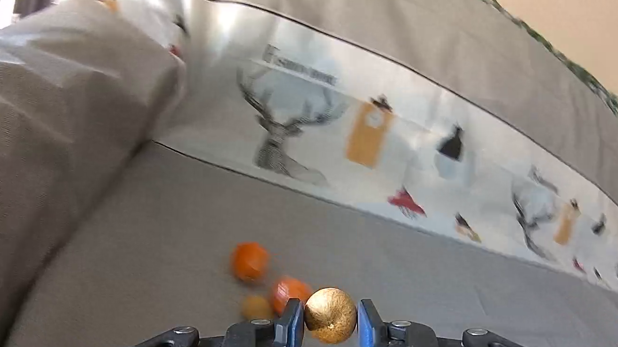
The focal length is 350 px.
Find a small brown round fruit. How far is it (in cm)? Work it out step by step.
Position in the image: (330, 309)
Edges: (330, 287), (330, 343)
Size in the image = 343 - 287 = 56 px
True size ~ 2.5 cm
Depth = focal length * true size / size in the image = 350 * 2.5 / 56 = 15.6 cm
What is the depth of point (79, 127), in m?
0.22
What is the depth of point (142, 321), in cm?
24.7
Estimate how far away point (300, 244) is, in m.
0.42
